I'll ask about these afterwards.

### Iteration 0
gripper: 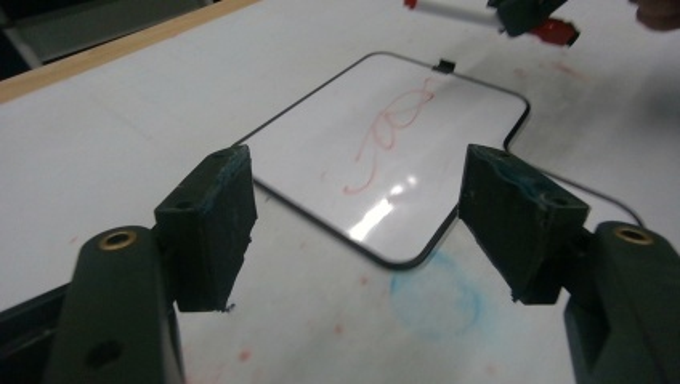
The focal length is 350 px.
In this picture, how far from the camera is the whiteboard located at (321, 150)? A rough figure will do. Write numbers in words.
twenty-five centimetres
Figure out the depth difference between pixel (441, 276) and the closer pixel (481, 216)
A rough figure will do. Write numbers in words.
eight centimetres
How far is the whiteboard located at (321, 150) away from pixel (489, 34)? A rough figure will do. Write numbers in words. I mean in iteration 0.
twenty-six centimetres
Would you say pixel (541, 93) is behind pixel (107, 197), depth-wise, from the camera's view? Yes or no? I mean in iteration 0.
yes

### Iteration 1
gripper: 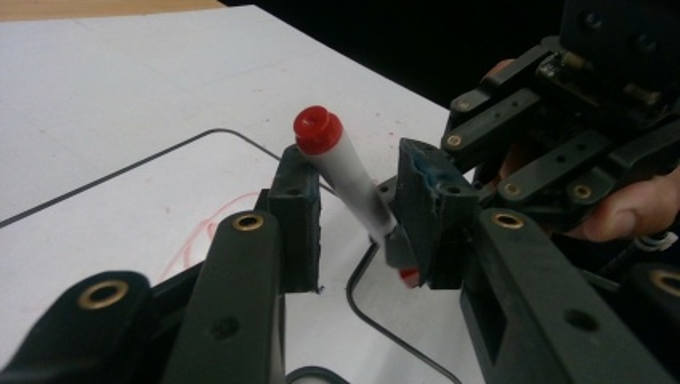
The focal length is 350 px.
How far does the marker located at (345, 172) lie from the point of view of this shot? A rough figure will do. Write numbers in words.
ten centimetres

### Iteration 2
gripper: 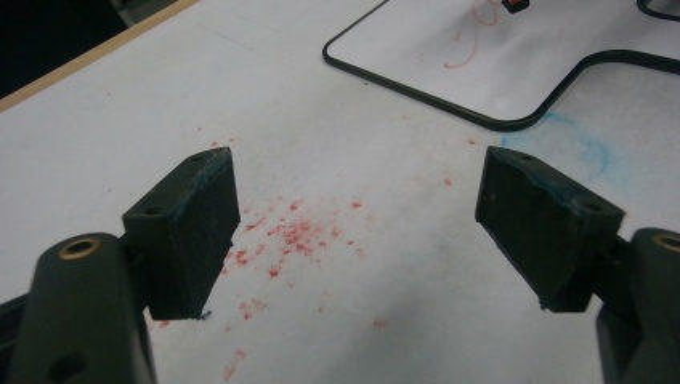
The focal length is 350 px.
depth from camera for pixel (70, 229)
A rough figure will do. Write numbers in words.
twenty centimetres
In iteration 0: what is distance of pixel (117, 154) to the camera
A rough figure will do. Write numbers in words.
twenty-six centimetres
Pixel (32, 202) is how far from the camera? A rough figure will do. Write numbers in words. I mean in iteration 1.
nineteen centimetres
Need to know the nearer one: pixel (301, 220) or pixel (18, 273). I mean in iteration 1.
pixel (301, 220)
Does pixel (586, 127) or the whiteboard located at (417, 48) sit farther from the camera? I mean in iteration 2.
the whiteboard located at (417, 48)
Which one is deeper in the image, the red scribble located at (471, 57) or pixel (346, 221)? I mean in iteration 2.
the red scribble located at (471, 57)
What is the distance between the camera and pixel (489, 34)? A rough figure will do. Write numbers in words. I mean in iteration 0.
thirty-eight centimetres
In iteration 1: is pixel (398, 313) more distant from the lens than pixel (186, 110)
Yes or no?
no
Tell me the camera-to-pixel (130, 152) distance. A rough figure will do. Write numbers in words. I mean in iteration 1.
twenty-four centimetres
